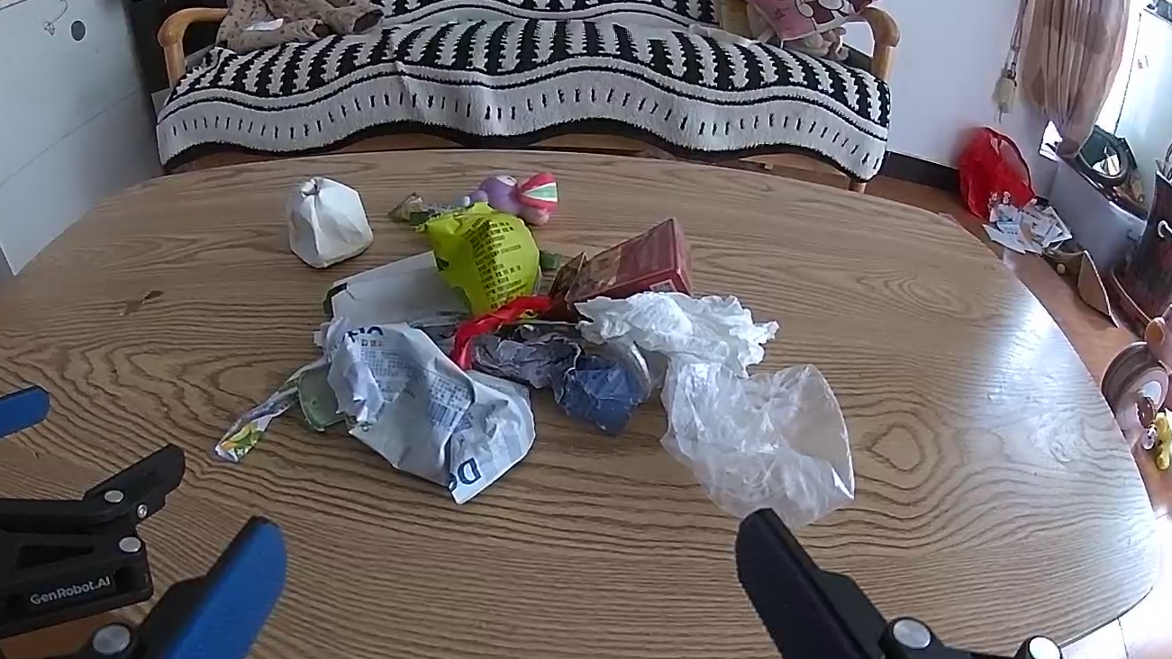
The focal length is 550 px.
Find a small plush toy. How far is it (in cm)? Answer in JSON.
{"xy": [531, 199], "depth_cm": 42.1}
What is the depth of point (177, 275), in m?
0.428
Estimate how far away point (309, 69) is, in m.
0.972
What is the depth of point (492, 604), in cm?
22.7
